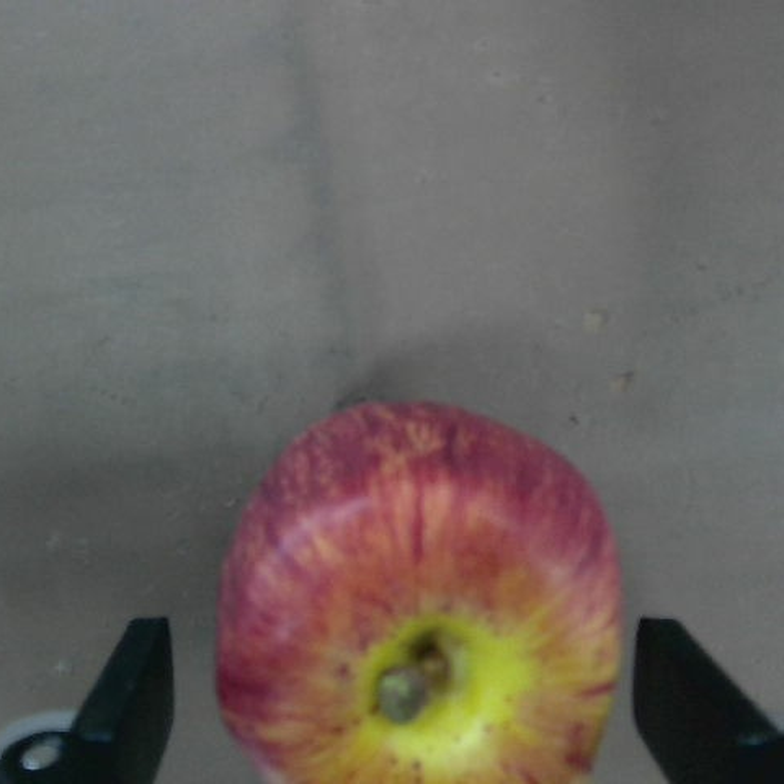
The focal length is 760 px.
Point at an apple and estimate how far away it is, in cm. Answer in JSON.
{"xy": [420, 596], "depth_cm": 9.9}
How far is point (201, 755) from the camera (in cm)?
17.3
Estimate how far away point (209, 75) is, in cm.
14.1
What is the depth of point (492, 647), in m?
0.10
